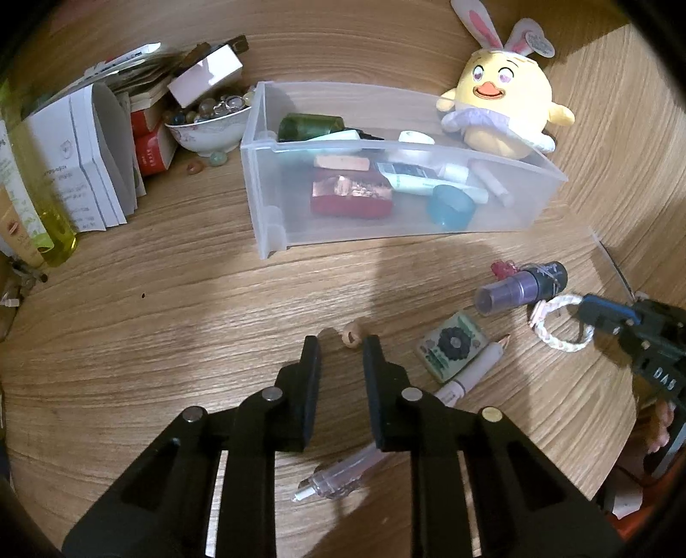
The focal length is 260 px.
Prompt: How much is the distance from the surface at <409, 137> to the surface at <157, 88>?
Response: 10 inches

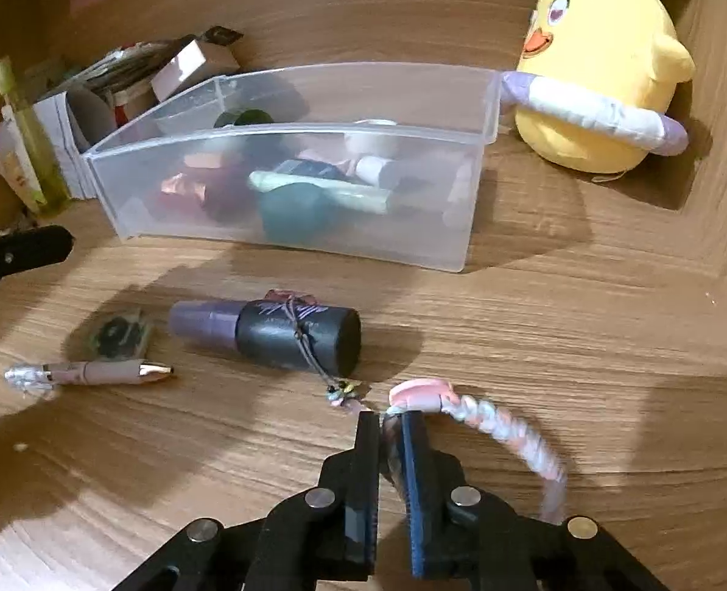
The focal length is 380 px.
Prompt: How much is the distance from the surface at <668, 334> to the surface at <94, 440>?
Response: 11 inches

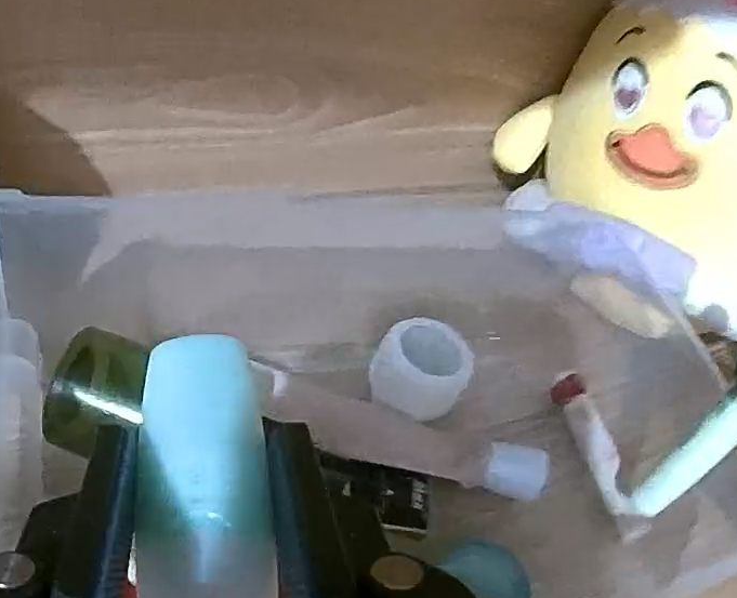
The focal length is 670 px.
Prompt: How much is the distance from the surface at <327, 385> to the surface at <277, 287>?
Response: 2 inches

